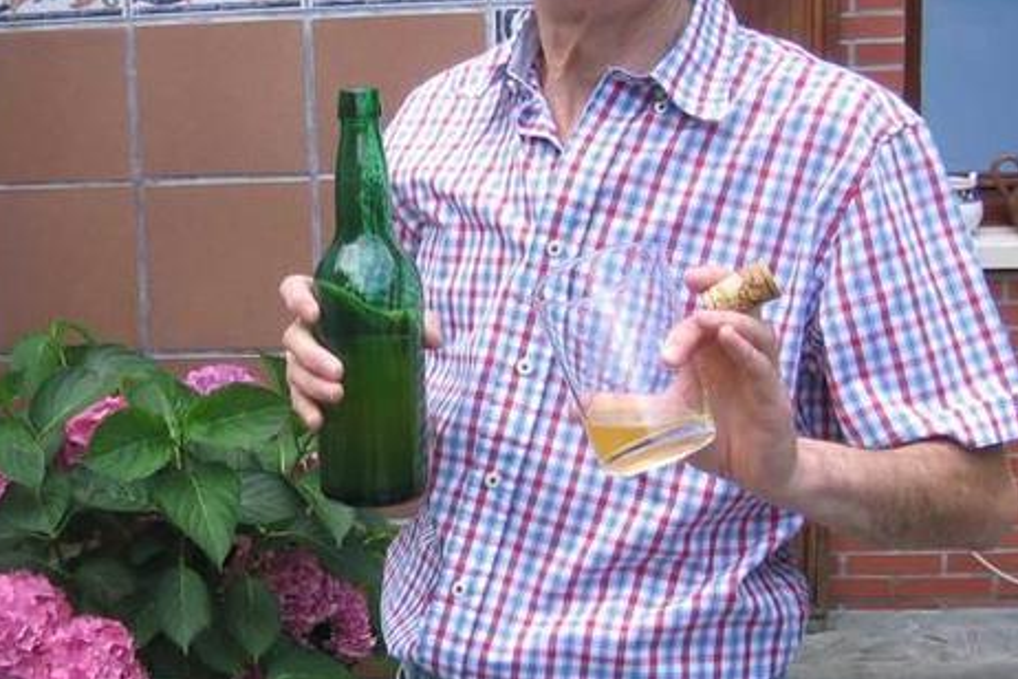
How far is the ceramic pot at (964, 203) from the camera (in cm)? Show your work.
Opposite edges: (959, 173), (975, 235)
Real span ~ 15.1 cm
Span in the image = sqrt((975 - 959)**2 + (235 - 173)**2) = 64 px
Focal length ~ 1380 px
Depth = focal length * real span / span in the image = 1380 * 15.1 / 64 = 325.6 cm
